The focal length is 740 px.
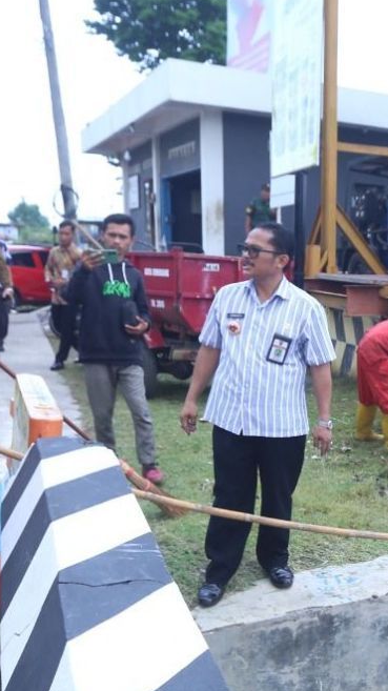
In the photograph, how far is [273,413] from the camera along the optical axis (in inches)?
117

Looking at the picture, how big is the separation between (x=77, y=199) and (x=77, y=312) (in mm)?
9160

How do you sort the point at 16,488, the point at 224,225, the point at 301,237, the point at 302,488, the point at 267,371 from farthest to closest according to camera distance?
the point at 224,225, the point at 301,237, the point at 302,488, the point at 267,371, the point at 16,488

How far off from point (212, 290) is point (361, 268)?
4267 mm

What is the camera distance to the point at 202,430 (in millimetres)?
6347

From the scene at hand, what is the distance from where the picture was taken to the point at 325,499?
4365 mm

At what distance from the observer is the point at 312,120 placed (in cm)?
864

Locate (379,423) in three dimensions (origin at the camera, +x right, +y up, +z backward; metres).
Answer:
(1.65, -0.70, -6.60)

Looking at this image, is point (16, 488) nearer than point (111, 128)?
Yes

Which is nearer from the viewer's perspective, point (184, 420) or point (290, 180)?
point (184, 420)

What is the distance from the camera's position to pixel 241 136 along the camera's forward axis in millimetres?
15457

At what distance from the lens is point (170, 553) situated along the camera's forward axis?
3.35m

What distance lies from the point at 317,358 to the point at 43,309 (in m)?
16.4

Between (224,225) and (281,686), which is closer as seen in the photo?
(281,686)

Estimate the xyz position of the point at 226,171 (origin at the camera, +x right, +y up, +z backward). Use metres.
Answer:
(0.65, 3.48, -15.35)

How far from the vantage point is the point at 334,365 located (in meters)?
8.91

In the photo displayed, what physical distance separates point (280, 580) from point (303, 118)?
696 cm

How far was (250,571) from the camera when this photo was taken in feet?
10.2

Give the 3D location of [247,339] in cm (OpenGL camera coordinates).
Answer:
(22, 2, -305)

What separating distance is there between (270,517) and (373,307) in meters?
4.53

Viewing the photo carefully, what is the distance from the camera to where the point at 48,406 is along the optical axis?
3100mm

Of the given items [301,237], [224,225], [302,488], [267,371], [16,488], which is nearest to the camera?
[16,488]

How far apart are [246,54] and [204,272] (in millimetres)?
11490
